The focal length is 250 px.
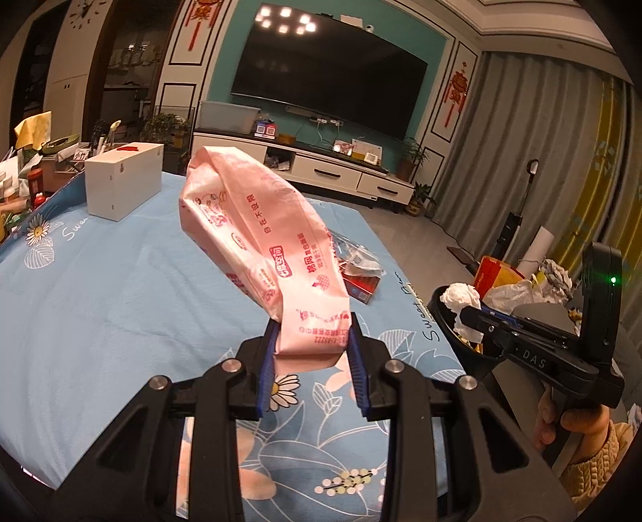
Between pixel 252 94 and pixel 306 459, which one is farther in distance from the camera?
pixel 252 94

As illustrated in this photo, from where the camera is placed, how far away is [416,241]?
1.904m

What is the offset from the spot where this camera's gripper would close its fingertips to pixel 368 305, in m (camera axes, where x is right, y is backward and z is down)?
(0.090, -0.242, 0.040)

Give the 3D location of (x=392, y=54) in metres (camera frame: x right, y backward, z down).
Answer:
(0.751, -1.603, -1.876)

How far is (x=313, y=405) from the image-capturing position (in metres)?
0.214

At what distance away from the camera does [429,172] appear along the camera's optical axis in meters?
2.411

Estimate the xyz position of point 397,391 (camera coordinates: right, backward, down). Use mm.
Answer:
(26, -63, 40)

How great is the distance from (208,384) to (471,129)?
304.2 cm

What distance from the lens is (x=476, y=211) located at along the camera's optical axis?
6.739 ft

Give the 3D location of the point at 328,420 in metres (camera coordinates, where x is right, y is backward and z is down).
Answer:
(0.016, -0.203, 0.159)

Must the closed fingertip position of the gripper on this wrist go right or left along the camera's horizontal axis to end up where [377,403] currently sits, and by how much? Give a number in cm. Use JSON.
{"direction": "right", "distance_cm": 1.9}

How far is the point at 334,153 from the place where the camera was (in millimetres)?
1974

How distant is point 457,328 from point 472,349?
19.5 cm

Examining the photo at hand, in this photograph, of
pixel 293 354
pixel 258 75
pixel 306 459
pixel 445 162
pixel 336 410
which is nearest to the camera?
pixel 293 354

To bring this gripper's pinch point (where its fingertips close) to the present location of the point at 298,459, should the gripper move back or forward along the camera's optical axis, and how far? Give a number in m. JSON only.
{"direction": "forward", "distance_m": 0.031}

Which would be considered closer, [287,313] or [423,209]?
[287,313]

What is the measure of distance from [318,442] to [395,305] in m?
0.266

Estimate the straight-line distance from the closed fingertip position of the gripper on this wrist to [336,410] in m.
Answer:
0.149

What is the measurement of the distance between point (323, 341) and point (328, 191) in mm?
2107

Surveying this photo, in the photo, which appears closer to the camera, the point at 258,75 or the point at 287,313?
the point at 287,313

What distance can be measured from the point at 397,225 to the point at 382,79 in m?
1.387

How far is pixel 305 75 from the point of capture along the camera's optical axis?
1661 mm

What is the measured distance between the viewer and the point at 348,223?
626 millimetres

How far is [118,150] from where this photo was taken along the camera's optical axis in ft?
1.162

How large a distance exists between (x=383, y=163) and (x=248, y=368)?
2528 millimetres

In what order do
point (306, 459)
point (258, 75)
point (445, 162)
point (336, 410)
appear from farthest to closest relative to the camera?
point (445, 162) → point (258, 75) → point (336, 410) → point (306, 459)

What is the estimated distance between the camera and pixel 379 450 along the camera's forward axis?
181 mm
